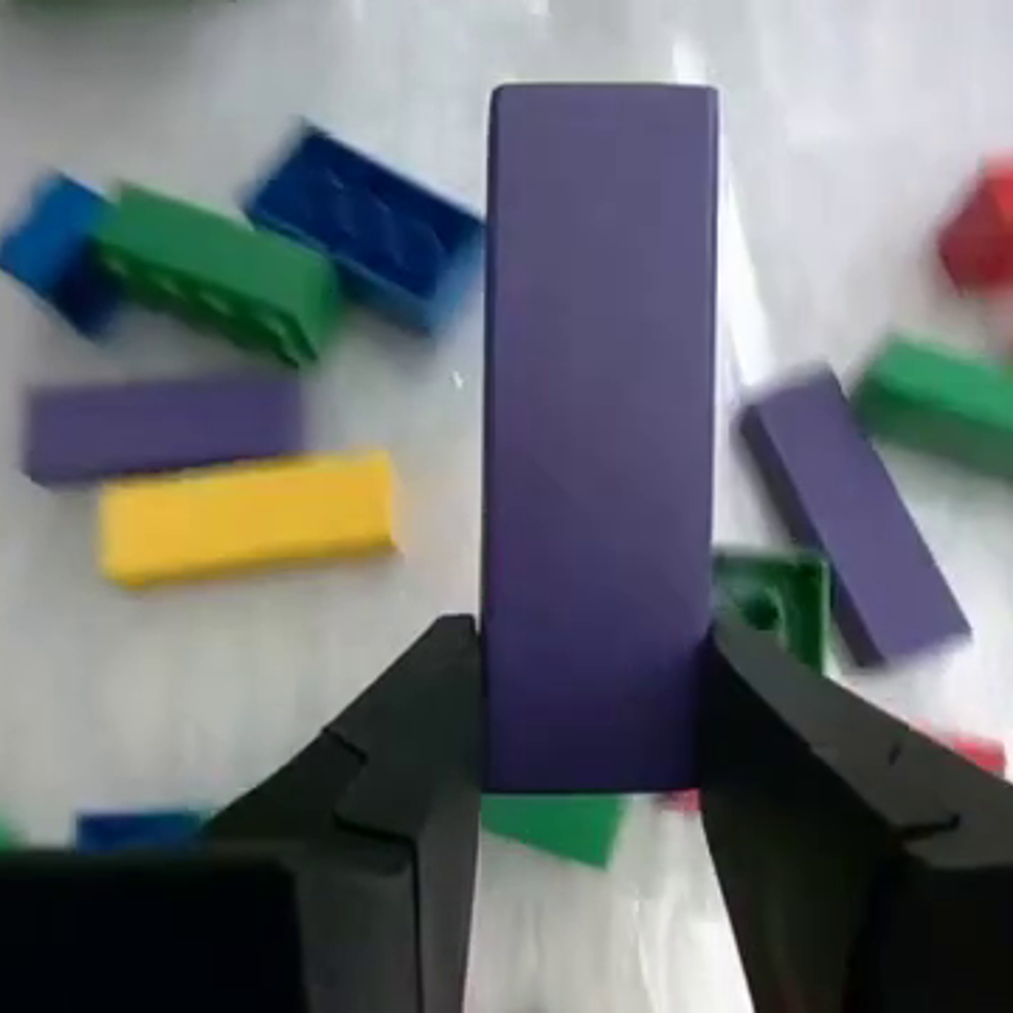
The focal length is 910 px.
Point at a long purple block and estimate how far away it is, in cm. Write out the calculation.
Location: (603, 150)
Edge pixels: (593, 793), (603, 87)
Apparent size = √((603 − 593)² + (793 − 87)²) = 706 px
True size ≈ 7.4 cm
Distance = focal length × true size ÷ apparent size = 910 × 7.4 ÷ 706 = 9.5 cm
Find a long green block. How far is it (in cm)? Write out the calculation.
Location: (229, 277)
Edge pixels: (100, 227), (335, 321)
Apparent size = √((335 − 100)² + (321 − 227)²) = 253 px
True size ≈ 6.6 cm
Distance = focal length × true size ÷ apparent size = 910 × 6.6 ÷ 253 = 23.7 cm
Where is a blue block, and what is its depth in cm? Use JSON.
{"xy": [398, 237], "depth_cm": 25.1}
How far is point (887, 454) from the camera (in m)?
0.247
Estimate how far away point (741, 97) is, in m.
0.281
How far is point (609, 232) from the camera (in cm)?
9.5
